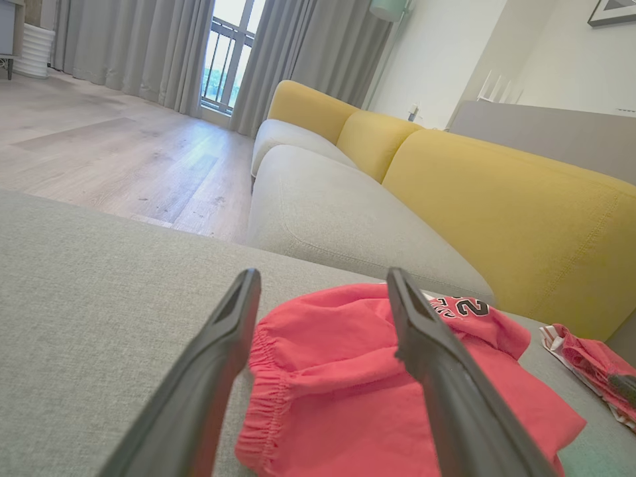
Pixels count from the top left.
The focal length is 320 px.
In terms of distance to the camera, between pixel (159, 305) and the garment at (348, 390) the larger belongs to pixel (159, 305).
Of pixel (369, 273) and pixel (332, 53), the shallower in depth is pixel (369, 273).
From the camera's viewpoint, the farther of pixel (84, 402) and pixel (600, 306) is pixel (600, 306).
distance from pixel (84, 402) to the garment at (348, 390) is roughly 15 cm
